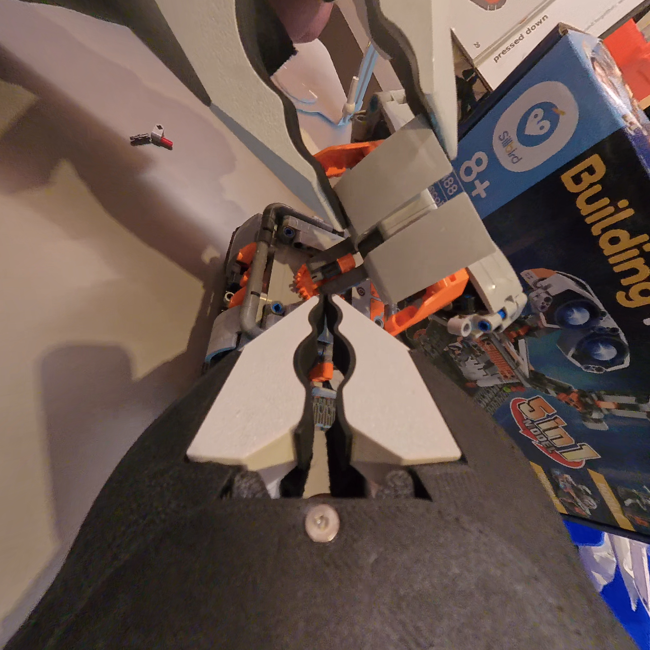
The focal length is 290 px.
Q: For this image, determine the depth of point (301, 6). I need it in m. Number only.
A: 0.124
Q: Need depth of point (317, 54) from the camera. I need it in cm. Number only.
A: 41.3
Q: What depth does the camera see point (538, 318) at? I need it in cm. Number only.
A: 20.9
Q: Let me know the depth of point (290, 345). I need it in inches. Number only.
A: 3.8
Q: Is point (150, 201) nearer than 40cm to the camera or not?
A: yes
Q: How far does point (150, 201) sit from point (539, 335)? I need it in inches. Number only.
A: 13.1
